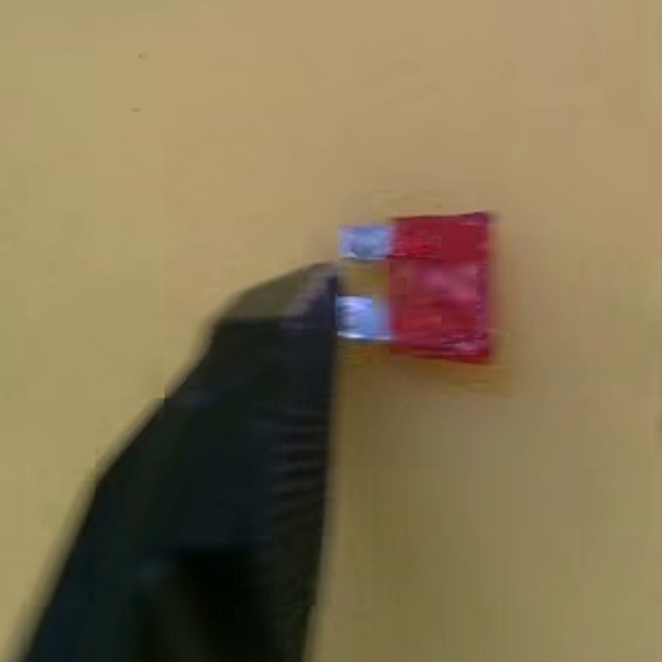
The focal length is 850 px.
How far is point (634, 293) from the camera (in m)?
0.104
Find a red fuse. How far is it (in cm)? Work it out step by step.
Location: (433, 316)
Opposite edges: (416, 217), (416, 353)
Apparent span = 353 - 217 = 136 px
True span: about 1.6 cm
Depth = focal length * true span / apparent span = 850 * 1.6 / 136 = 10.0 cm
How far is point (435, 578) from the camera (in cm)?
8.7
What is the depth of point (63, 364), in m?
0.096
